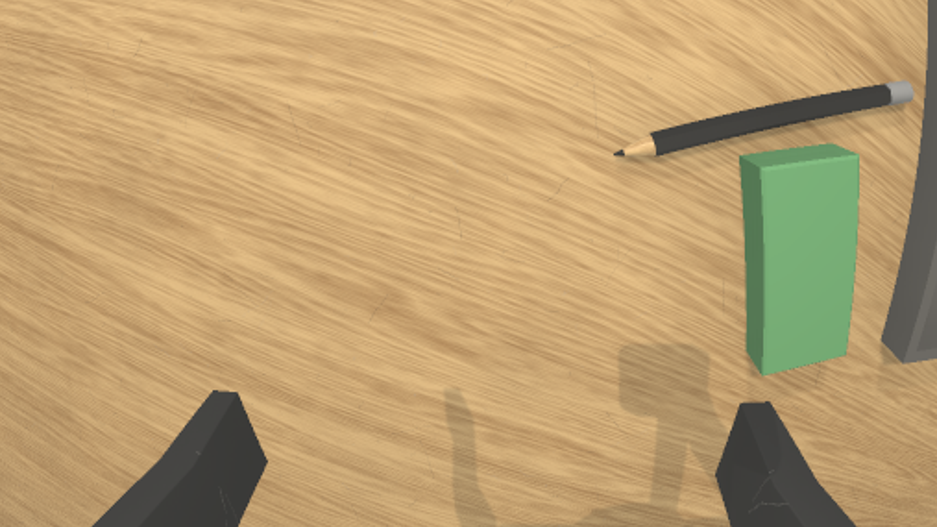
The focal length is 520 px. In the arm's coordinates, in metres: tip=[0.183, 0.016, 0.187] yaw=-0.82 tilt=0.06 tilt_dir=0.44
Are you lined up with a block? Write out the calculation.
Block: pixel (799, 254)
Where the gripper would land: (502, 240)
Offset right in the picture: about 0.109 m
Offset up in the picture: about 0.005 m, after correcting for the viewing angle (in raw pixels, the point is below the landing spot)
Picture right, in the arm's axes = (cos(yaw), sin(yaw)) = (cos(-0.82), sin(-0.82)) = (0.682, -0.731)
Picture up, in the arm's axes = (-sin(yaw), cos(yaw)) = (0.731, 0.682)
Move = offset right * picture right + offset up * picture up = 0.109 * (0.682, -0.731) + 0.005 * (0.731, 0.682) = (0.078, -0.076) m
Target = tip + move = (0.183, 0.016) + (0.078, -0.076) = (0.261, -0.060) m
Length of the move = sqrt(0.078^2 + (-0.076)^2) = 0.109 m
Lined up (within 0.02 m)? 0.109 >= 0.02, so no
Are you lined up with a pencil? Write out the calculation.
Pencil: pixel (767, 119)
Where the gripper would land: (502, 240)
Offset right in the picture: about 0.094 m
Offset up in the picture: about 0.051 m
Picture right, in the arm's axes = (cos(yaw), sin(yaw)) = (cos(-0.82), sin(-0.82)) = (0.682, -0.731)
Picture up, in the arm's axes = (-sin(yaw), cos(yaw)) = (0.731, 0.682)
Move = offset right * picture right + offset up * picture up = 0.094 * (0.682, -0.731) + 0.051 * (0.731, 0.682) = (0.101, -0.034) m
Target = tip + move = (0.183, 0.016) + (0.101, -0.034) = (0.284, -0.018) m
Length of the move = sqrt(0.101^2 + (-0.034)^2) = 0.107 m
Lined up (within 0.02 m)? 0.107 >= 0.02, so no
